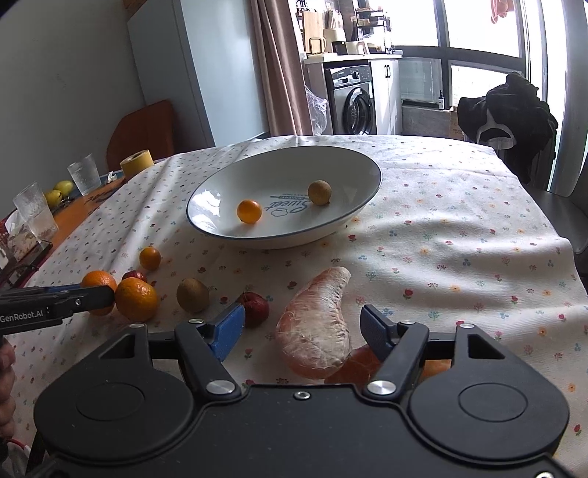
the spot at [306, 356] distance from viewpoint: 134 millimetres
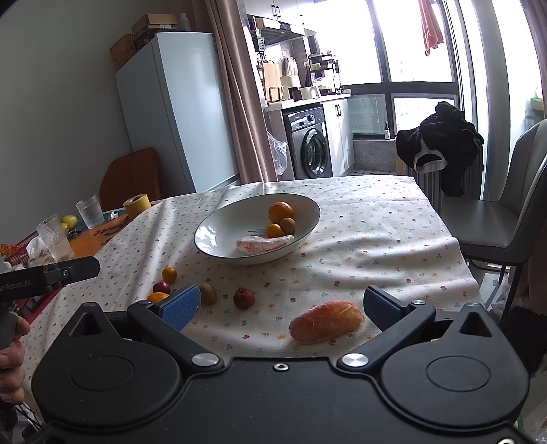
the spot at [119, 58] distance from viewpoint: 1039 millimetres
